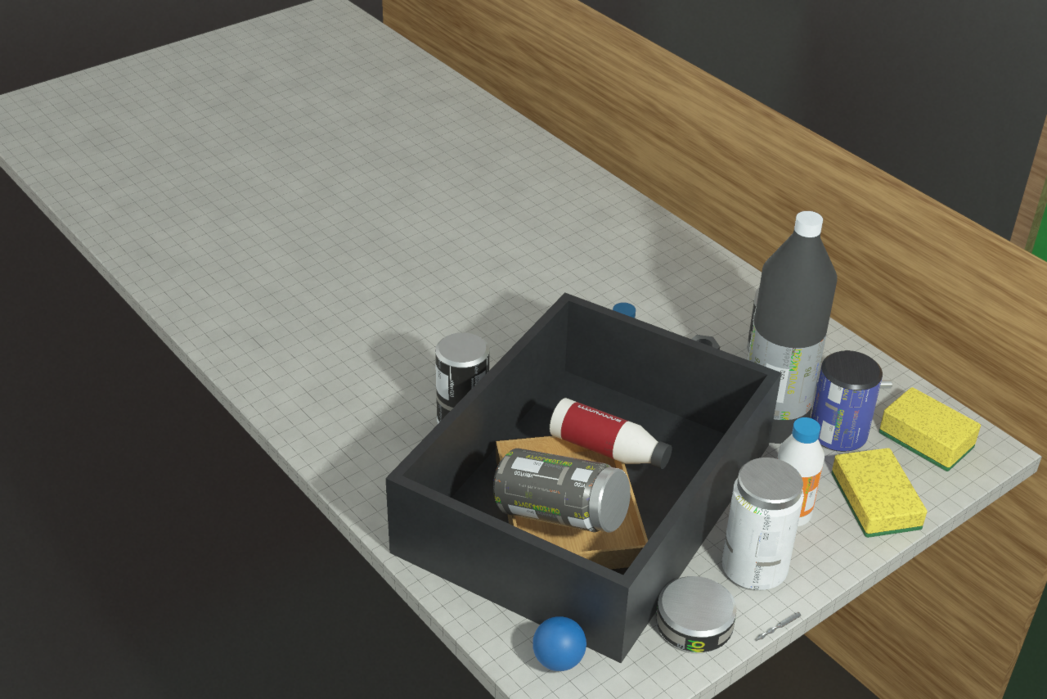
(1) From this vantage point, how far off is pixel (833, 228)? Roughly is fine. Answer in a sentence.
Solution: Pixel (833, 228) has a depth from the camera of 2.1 m.
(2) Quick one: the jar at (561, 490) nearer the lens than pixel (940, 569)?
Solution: Yes
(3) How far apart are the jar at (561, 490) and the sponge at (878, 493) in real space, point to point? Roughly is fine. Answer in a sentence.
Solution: Taking depth into account, the jar at (561, 490) and the sponge at (878, 493) are 0.4 m apart.
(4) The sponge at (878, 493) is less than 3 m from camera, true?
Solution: Yes
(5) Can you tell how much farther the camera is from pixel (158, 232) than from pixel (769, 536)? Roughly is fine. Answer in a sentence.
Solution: The depth of pixel (158, 232) exceeds that of pixel (769, 536) by 0.6 m.
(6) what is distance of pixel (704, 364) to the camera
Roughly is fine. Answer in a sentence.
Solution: From the viewpoint of this photo, pixel (704, 364) is 1.7 m away.
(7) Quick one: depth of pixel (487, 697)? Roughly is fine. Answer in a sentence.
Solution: The z-distance from the camera to pixel (487, 697) is 2.4 m.
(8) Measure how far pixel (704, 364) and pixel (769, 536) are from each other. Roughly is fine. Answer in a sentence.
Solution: The estimated distance from pixel (769, 536) to pixel (704, 364) is 0.3 m.
